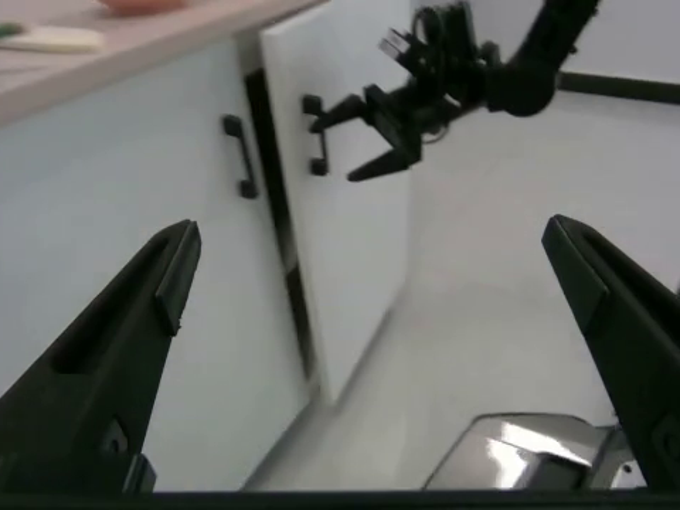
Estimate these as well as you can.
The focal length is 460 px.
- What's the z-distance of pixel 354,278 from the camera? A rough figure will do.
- The depth is 88 centimeters.
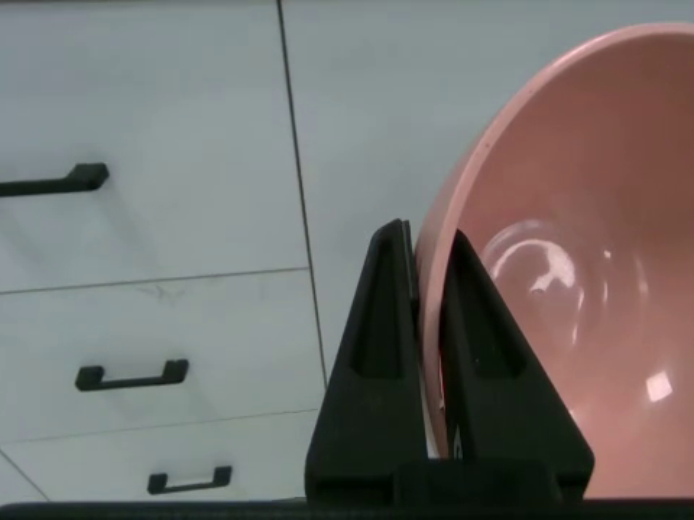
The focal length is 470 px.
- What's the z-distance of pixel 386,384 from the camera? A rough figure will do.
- The depth is 7 centimeters.
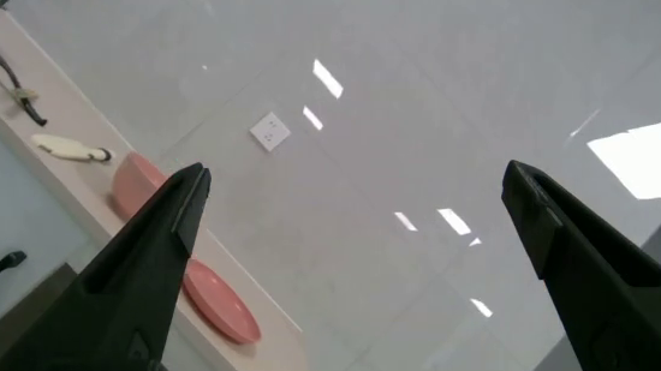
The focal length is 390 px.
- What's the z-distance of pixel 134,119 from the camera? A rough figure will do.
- The depth is 111 centimeters.
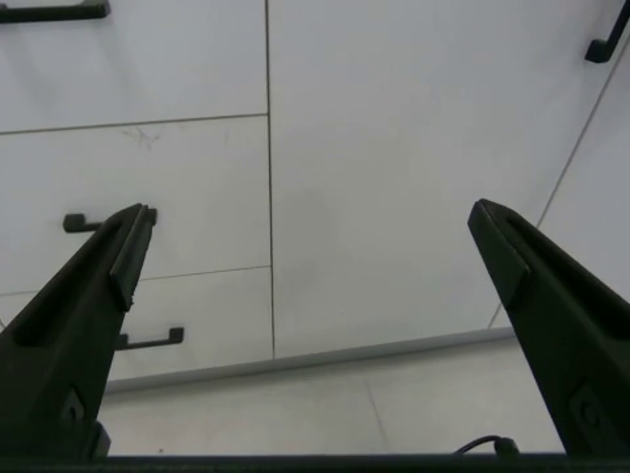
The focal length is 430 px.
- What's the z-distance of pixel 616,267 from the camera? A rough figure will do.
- The depth is 75 centimeters.
